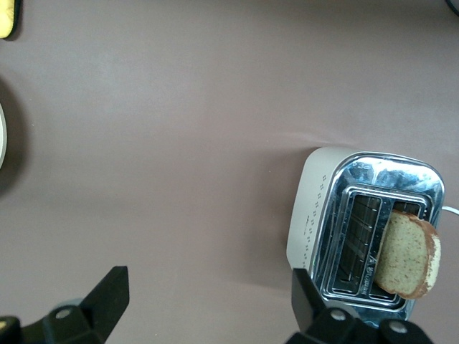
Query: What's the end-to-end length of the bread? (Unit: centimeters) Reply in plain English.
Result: Approximately 10.3 centimetres.
